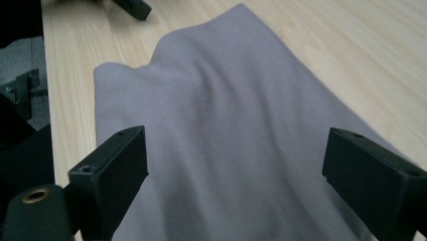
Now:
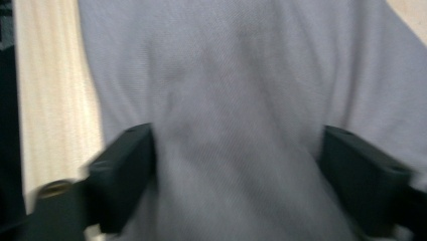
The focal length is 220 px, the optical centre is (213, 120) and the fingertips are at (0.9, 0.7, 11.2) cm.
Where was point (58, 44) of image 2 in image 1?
[77, 126]
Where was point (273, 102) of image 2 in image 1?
[210, 142]
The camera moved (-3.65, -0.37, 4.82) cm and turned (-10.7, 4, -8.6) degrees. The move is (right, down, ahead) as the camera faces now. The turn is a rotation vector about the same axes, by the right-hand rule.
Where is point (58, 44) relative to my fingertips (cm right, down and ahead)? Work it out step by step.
Match in image 1: (77, 126)
Lens distortion: small
Without the rotation = (77, 126) rotated by (10.7, -4, 8.6) degrees = (55, 61)
Disparity in y = 61 - 44 = 17 px
Pixels from centre = 61 - 120 = -59 px
Depth = (focal length * move down - pixels from centre * move ahead) / disparity = (220 * (-0.37) - (-59) * 4.82) / 17 = (-81.4 - (-284.38)) / 17 = 202.98 / 17 = 11.9 cm
Right of the camera = (x - centre x) * depth / focal length = (58 - 213) * 11.9 / 220 = -8.4 cm
Down from the camera = (y - centre y) * depth / focal length = (44 - 120) * 11.9 / 220 = -4.1 cm
Offset = (right, down, depth) - fingertips = (-8.4, -4.1, 11.9) - (0.9, 0.7, 11.2) = (-9.3, -4.8, 0.7) cm
Between the fingers? no
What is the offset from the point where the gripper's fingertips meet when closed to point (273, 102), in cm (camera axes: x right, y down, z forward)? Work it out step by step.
Match in image 1: (210, 142)
Lens distortion: small
Without the rotation = (210, 142) rotated by (10.7, -4, 8.6) degrees = (194, 99)
Disparity in x = 194 - 273 = -79 px
Pixels from centre = 194 - 213 = -19 px
Depth = (focal length * move right - pixels from centre * move ahead) / disparity = (220 * (-3.65) - (-19) * 4.82) / (-79) = (-803 - (-91.58)) / (-79) = -711.42 / (-79) = 9.0 cm
Right of the camera = (x - centre x) * depth / focal length = (273 - 213) * 9.0 / 220 = 2.5 cm
Down from the camera = (y - centre y) * depth / focal length = (102 - 120) * 9.0 / 220 = -0.7 cm
Offset = (right, down, depth) - fingertips = (2.5, -0.7, 9.0) - (0.9, 0.7, 11.2) = (1.6, -1.4, -2.2) cm
Between the fingers? no
